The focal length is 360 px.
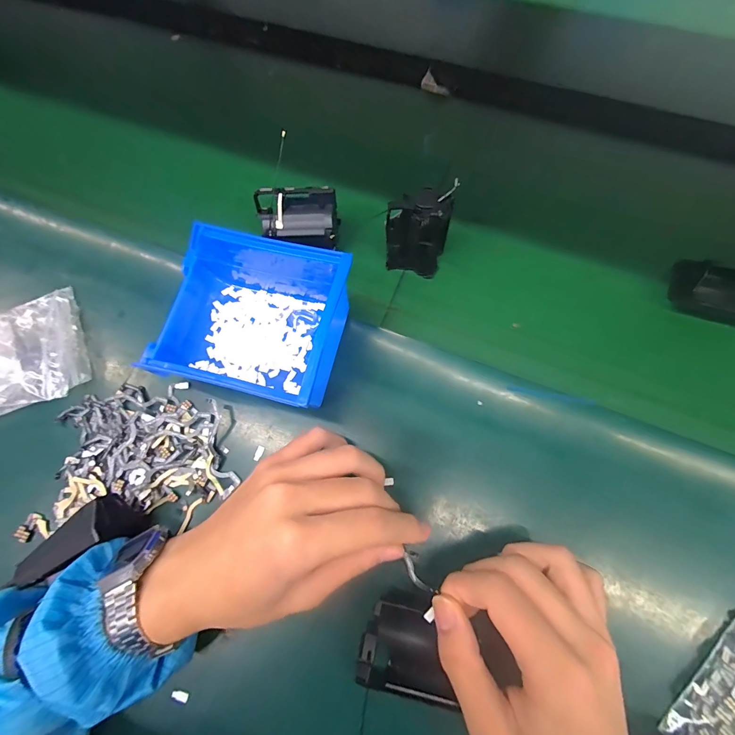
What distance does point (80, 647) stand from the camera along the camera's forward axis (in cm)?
18.1

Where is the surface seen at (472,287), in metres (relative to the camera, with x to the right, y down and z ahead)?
(0.099, -0.076, 0.334)

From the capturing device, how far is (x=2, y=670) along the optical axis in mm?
187

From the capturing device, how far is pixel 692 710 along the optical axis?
0.210 metres

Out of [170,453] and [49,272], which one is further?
[49,272]

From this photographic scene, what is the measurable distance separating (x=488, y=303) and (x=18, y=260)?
1.486 ft

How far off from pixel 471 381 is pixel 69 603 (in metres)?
0.284

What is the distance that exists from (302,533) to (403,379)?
150mm

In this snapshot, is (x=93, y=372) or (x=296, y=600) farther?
(x=93, y=372)

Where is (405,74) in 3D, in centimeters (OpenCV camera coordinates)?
(4.4, -33.8, 41.1)

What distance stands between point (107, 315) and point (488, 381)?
33.9 centimetres

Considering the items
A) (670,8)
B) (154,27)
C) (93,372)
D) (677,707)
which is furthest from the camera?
(670,8)

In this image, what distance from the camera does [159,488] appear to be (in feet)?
0.879

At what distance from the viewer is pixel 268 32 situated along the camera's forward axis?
440 millimetres

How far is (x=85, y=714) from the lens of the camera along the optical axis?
178 mm

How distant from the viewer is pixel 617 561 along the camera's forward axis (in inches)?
9.55

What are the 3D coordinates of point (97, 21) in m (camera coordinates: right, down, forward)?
(-0.321, -0.411, 0.422)

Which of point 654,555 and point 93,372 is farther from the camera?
point 93,372

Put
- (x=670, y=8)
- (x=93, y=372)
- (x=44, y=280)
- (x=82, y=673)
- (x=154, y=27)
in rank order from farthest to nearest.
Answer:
(x=670, y=8) → (x=154, y=27) → (x=44, y=280) → (x=93, y=372) → (x=82, y=673)

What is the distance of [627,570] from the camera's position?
240 mm

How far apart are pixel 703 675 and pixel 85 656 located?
0.349 m

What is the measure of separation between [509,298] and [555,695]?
286 mm

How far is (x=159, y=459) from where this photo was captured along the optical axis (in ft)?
0.907
